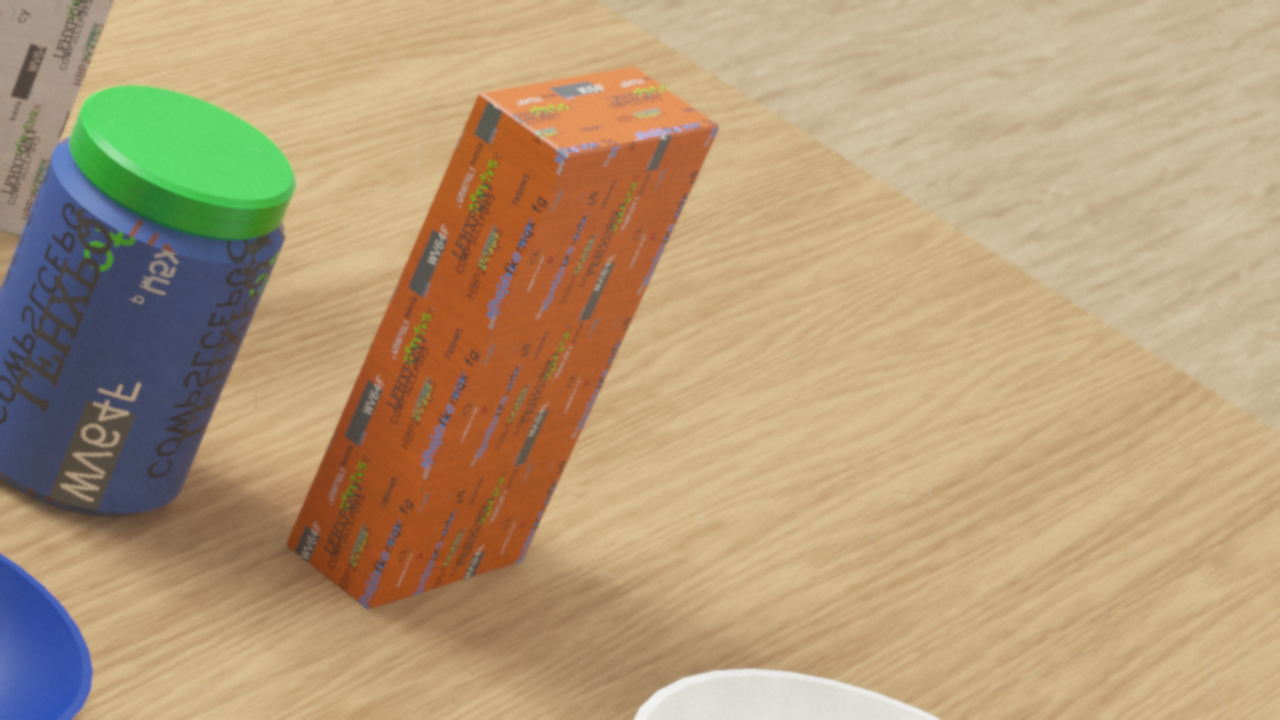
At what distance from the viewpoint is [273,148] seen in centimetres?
145.0

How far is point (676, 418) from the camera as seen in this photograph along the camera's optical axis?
1684 millimetres

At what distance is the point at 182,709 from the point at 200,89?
44.4cm

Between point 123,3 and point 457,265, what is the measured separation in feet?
1.38

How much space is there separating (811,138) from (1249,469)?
0.830 ft

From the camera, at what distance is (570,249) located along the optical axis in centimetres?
143.8

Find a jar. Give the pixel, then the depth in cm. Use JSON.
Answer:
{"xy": [133, 297], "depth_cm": 141.2}

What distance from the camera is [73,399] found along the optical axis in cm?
142.8

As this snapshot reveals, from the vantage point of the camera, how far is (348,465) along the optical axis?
146.8 cm

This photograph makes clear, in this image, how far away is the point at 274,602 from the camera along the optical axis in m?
1.45

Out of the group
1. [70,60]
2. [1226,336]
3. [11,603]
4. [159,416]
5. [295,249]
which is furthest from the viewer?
[1226,336]

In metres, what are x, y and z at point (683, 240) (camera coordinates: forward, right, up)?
(1.826, 0.017, 0.048)

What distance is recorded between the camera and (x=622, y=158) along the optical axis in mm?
1430

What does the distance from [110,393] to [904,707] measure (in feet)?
0.90

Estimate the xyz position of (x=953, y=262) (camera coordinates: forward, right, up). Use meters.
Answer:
(1.917, 0.131, 0.041)

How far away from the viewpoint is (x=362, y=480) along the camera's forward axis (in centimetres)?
146.5

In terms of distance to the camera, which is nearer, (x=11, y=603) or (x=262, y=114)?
(x=11, y=603)

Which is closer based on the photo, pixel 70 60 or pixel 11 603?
pixel 11 603
